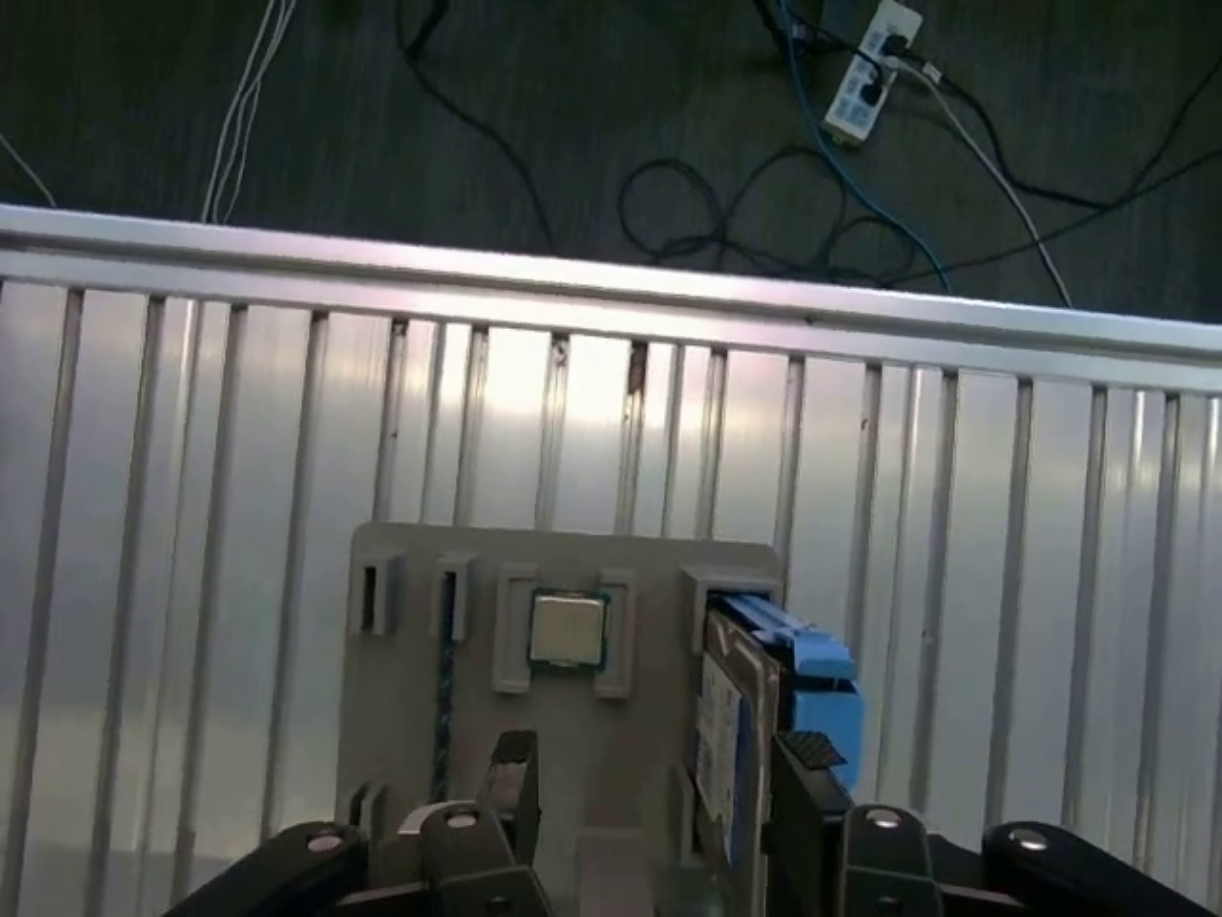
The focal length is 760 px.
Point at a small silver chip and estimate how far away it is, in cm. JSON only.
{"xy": [566, 625], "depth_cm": 35.3}
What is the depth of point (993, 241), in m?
1.251
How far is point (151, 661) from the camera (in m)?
0.365
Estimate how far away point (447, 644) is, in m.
0.344
